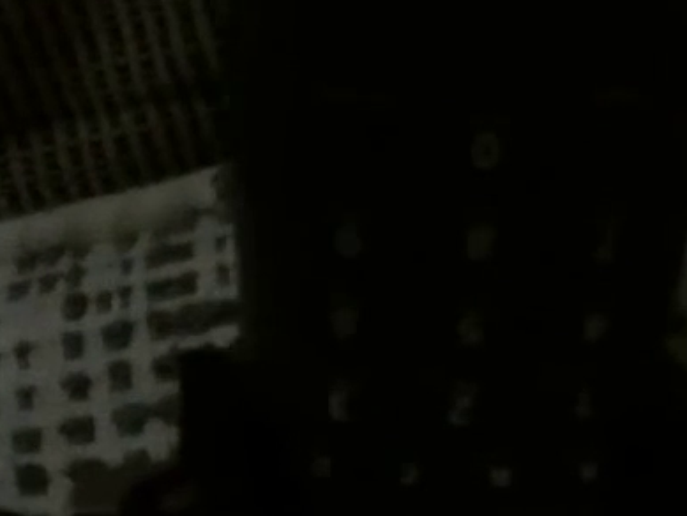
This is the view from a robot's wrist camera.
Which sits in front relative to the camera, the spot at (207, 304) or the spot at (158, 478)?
the spot at (158, 478)
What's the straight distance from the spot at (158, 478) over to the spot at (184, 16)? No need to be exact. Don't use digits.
five inches
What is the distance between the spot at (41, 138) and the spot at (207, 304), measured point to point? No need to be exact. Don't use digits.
three inches
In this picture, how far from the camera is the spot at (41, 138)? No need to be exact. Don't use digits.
ten inches
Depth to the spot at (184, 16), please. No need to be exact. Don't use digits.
nine inches
